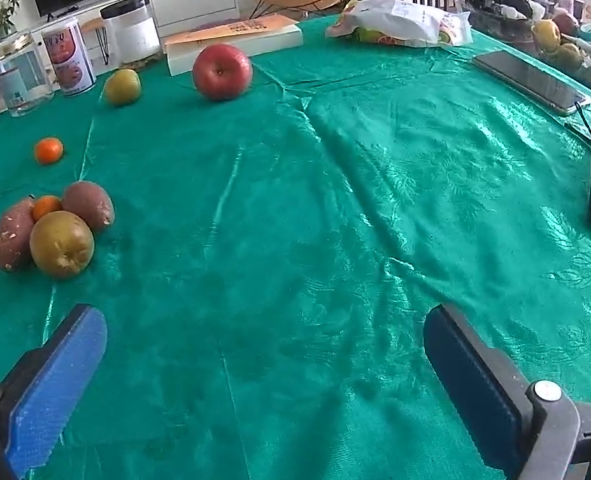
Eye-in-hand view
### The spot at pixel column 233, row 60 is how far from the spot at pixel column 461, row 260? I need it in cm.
31.4

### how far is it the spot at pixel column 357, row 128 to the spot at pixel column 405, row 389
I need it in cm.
24.7

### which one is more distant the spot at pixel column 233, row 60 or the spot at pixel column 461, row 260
spot at pixel column 233, row 60

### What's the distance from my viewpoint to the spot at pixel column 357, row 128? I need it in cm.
35.4

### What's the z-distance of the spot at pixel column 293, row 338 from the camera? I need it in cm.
21.3

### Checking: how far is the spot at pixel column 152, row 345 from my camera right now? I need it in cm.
21.6

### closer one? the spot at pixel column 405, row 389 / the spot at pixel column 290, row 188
spot at pixel column 405, row 389

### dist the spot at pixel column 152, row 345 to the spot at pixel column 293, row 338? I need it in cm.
8.3

